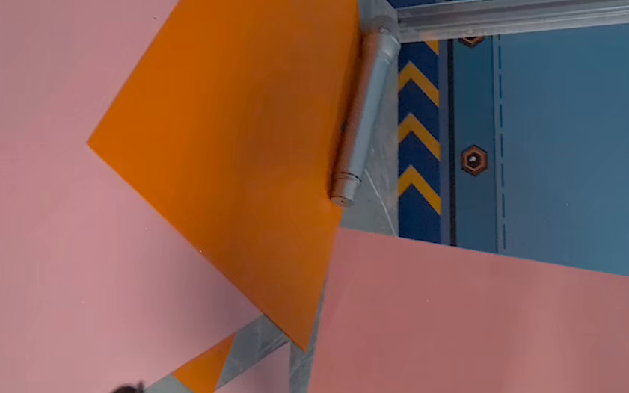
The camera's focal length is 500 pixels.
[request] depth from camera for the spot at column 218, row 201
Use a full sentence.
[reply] From the look of it, the spot at column 218, row 201 is 37.5 cm from the camera.
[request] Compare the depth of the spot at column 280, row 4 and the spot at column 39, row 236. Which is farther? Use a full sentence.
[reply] In this photo, of the spot at column 280, row 4 and the spot at column 39, row 236, the more distant one is the spot at column 280, row 4.
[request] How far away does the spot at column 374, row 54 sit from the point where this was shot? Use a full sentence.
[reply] The spot at column 374, row 54 sits 57.7 cm from the camera.
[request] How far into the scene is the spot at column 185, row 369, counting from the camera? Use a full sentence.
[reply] The image puts the spot at column 185, row 369 at a depth of 35.3 cm.
